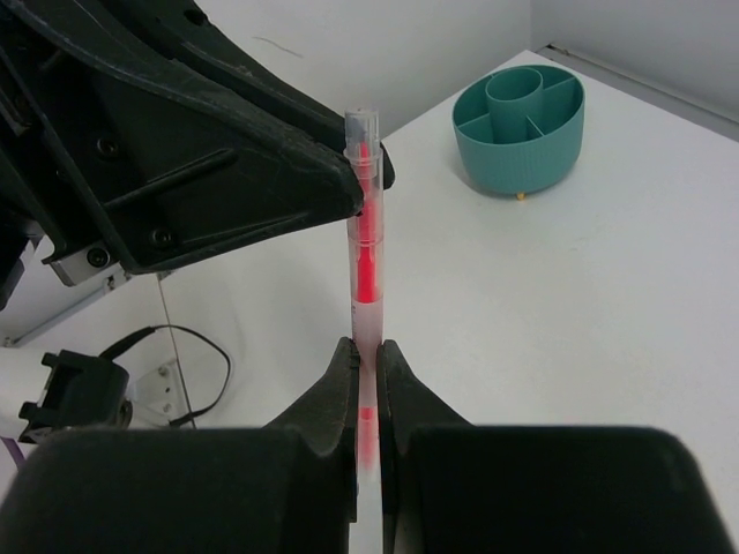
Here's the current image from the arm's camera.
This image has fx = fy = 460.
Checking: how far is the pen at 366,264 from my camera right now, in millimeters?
roughly 124mm
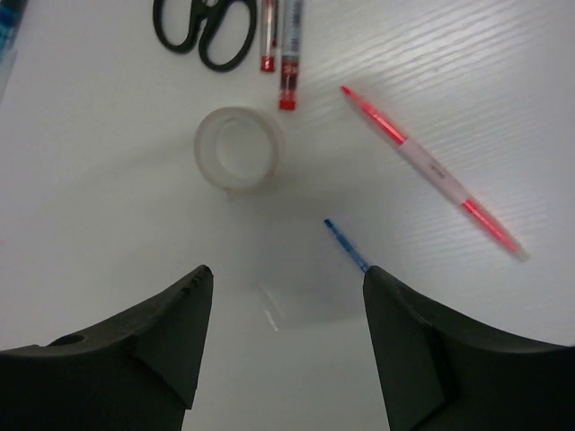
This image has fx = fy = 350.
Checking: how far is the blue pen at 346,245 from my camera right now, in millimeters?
roughly 220mm
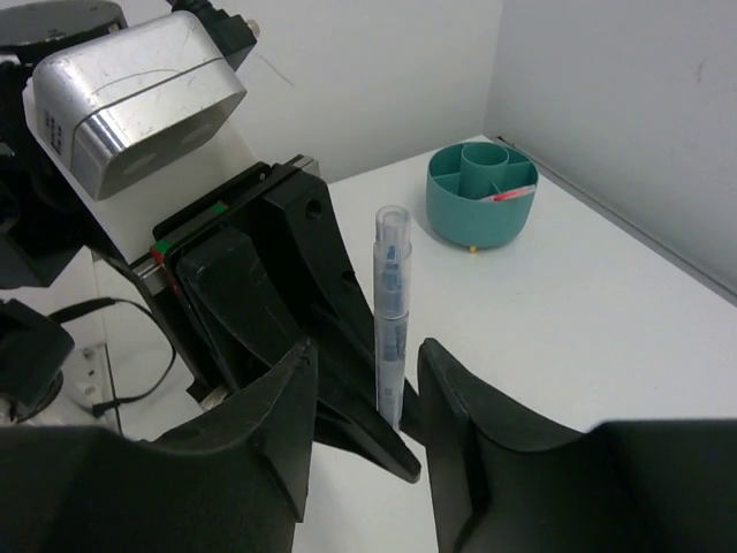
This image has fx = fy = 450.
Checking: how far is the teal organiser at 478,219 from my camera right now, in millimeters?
roughly 584mm
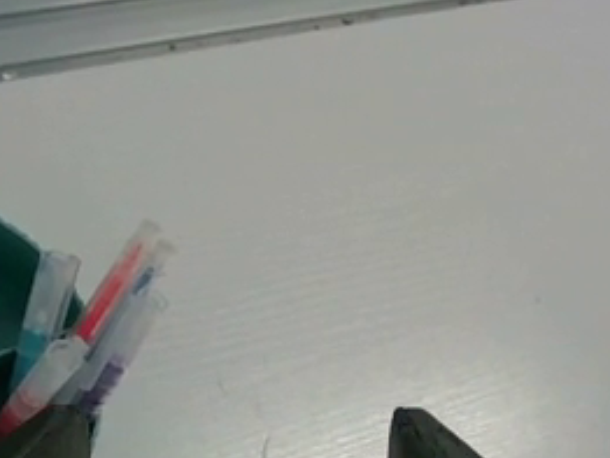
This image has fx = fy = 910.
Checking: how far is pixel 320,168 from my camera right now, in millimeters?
roughly 501mm
